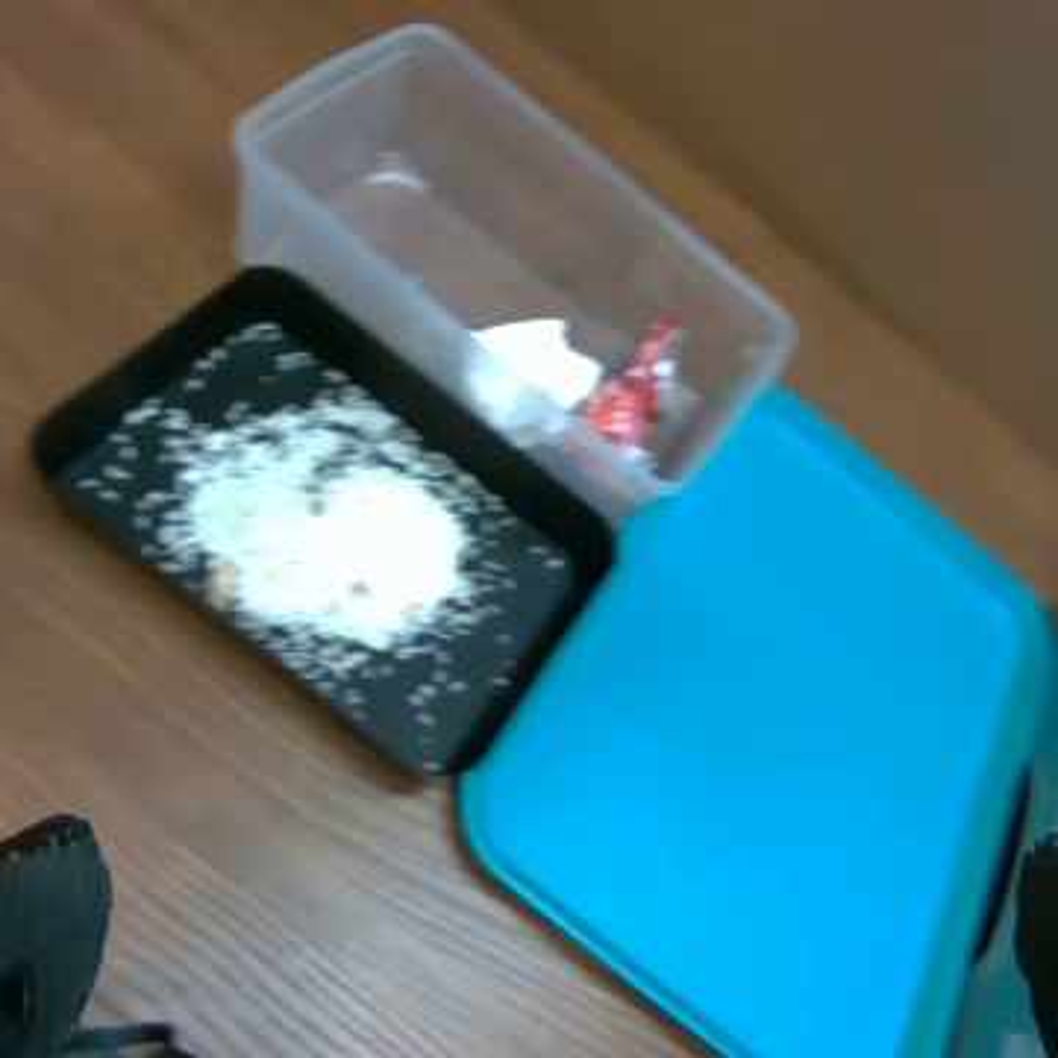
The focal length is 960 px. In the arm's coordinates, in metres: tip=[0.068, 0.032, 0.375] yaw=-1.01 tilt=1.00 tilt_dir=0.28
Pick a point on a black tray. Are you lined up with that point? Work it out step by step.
Black tray: pixel (424, 703)
Where the gripper would land if lowered straight down: (200, 994)
Gap right in the image ≈ 0.088 m
Gap up in the image ≈ 0.143 m
Image right, in the arm's axes = (cos(yaw), sin(yaw)) = (cos(-1.01), sin(-1.01)) = (0.532, -0.847)
Image up, in the arm's axes = (-sin(yaw), cos(yaw)) = (0.847, 0.532)
Move = gap right × image right + gap up × image up = 0.088 × (0.532, -0.847) + 0.143 × (0.847, 0.532) = (0.168, 0.002) m
New position = tip + move = (0.068, 0.032) + (0.168, 0.002) = (0.236, 0.034) m
Distance to move = √(0.168² + 0.002²) = 0.168 m
Lined up (within 0.02 m)? 0.168 ≥ 0.02, so no
